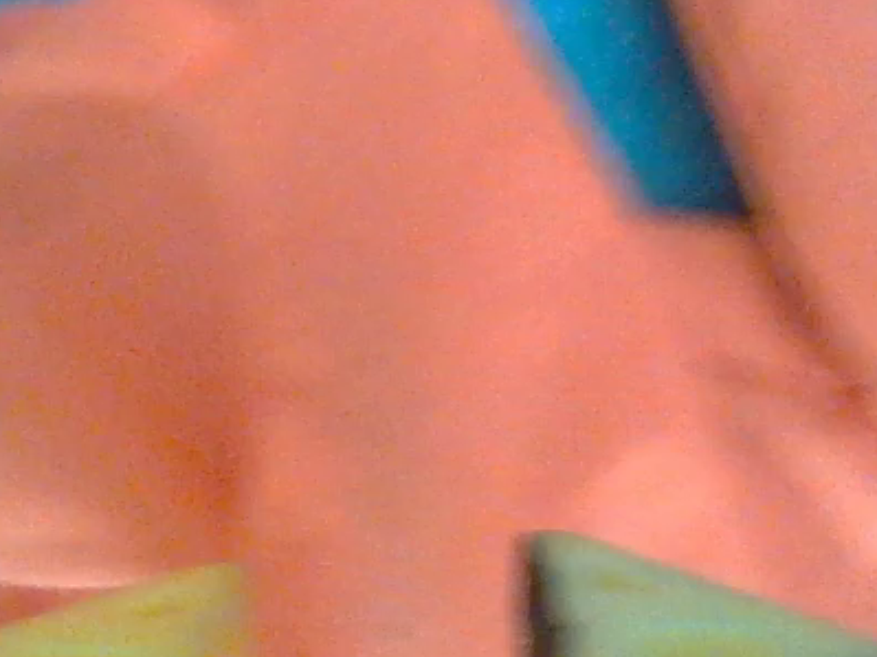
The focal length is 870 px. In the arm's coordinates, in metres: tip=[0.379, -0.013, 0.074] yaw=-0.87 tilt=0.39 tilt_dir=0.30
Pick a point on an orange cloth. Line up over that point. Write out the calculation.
Orange cloth: at (240, 249)
Going straight down, the gripper lands at: (328, 423)
Offset right in the image ≈ -0.015 m
Offset up in the image ≈ 0.032 m
Image right, in the arm's axes = (cos(yaw), sin(yaw)) = (cos(-0.87), sin(-0.87)) = (0.645, -0.764)
Image up, in the arm's axes = (-sin(yaw), cos(yaw)) = (0.764, 0.645)
Move = offset right · image right + offset up · image up = -0.015 · (0.645, -0.764) + 0.032 · (0.764, 0.645) = (0.015, 0.032) m
Target = tip + move = (0.379, -0.013) + (0.015, 0.032) = (0.394, 0.019) m
Distance to move = √(0.015² + 0.032²) = 0.035 m
Lined up before the move (within 0.02 m)? 0.035 ≥ 0.02, so no
